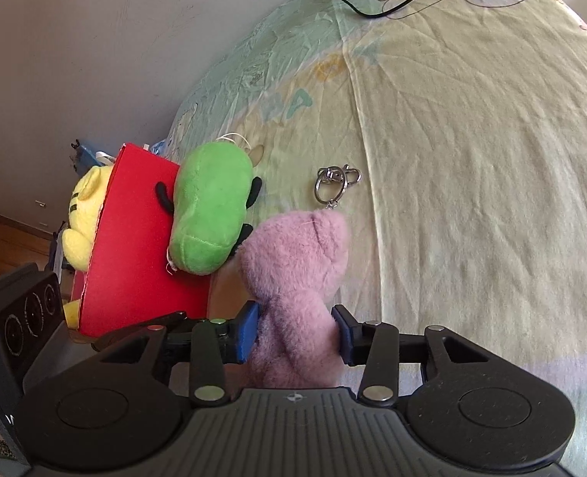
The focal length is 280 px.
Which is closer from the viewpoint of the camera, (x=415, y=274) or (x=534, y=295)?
(x=534, y=295)

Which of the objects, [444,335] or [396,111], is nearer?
[444,335]

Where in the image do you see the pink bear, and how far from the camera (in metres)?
(295, 281), 0.124 metres

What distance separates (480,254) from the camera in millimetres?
120

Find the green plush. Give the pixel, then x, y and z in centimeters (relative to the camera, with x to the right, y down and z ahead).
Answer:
(208, 209), at (-6.9, -2.4, 22.6)

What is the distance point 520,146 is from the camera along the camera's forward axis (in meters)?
0.11

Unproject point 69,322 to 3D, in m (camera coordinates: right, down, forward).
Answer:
(-0.207, 0.077, 0.197)

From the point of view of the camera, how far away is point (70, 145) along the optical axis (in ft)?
2.78

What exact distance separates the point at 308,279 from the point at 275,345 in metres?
0.03

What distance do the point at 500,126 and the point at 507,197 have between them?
45mm

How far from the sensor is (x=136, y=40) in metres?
0.49

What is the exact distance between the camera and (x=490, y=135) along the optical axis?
5.01 inches

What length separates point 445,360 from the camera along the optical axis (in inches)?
2.53

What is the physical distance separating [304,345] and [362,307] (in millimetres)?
66

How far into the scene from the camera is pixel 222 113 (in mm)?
426

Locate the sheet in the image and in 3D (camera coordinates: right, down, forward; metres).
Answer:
(468, 181), at (0.095, -0.031, 0.133)

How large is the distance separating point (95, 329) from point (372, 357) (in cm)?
23.3

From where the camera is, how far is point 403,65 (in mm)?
185

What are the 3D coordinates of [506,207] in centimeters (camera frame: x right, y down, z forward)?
(10.7, -1.5, 11.4)

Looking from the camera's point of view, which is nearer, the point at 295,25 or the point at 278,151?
the point at 278,151
